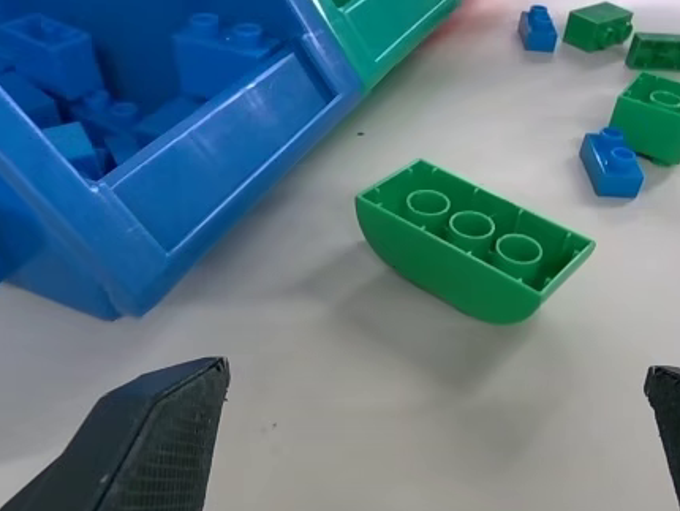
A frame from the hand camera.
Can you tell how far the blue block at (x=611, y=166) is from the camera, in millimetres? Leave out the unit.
235
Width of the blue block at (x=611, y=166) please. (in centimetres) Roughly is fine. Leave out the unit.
2
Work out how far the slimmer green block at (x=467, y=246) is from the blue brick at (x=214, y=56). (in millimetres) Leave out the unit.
106
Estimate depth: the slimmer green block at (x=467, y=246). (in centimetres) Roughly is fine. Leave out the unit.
18
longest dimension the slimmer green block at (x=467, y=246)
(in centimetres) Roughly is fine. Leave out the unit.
6
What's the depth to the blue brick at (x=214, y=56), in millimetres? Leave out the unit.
201
